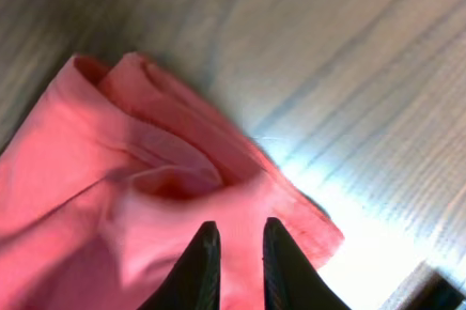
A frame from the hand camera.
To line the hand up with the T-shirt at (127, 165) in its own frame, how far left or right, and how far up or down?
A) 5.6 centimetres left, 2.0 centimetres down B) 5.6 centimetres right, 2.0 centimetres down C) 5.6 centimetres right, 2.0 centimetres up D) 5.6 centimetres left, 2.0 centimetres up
A
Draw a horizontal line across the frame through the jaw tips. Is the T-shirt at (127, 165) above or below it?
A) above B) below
A
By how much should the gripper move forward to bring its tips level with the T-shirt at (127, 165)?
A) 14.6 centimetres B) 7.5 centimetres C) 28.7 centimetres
B
